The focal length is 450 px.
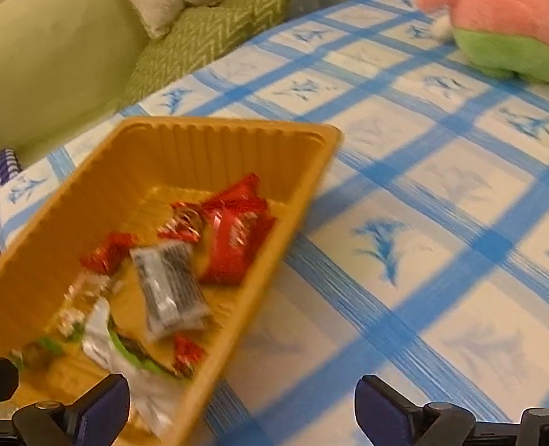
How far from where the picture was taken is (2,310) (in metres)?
0.30

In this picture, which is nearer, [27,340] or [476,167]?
[27,340]

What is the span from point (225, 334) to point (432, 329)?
13.8 cm

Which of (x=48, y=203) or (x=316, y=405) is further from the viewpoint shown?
(x=48, y=203)

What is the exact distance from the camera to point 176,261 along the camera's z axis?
329 mm

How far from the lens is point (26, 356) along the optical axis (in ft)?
0.98

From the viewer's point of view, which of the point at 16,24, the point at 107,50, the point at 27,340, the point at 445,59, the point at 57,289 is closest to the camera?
the point at 27,340

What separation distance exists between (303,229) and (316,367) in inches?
4.78

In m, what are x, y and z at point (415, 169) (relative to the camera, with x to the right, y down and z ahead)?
(0.125, -0.049, 0.392)

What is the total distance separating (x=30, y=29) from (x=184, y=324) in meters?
1.17

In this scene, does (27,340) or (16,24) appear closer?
(27,340)

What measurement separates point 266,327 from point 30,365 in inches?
7.11

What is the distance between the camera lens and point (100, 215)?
380 mm

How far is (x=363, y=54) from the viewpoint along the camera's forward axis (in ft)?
1.84

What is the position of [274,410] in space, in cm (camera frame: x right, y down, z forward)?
(0.1, 11.1, 25.6)

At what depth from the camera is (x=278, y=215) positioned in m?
0.37

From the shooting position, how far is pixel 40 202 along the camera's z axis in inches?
18.25

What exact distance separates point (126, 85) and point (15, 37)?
361 mm

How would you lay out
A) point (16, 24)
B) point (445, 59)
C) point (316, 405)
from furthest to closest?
1. point (16, 24)
2. point (445, 59)
3. point (316, 405)

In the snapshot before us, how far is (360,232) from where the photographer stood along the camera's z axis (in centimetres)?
34.9

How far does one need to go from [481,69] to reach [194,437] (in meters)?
0.49

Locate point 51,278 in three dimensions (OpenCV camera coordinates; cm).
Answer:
(-17.8, 4.1, 33.4)

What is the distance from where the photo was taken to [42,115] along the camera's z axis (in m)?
1.18
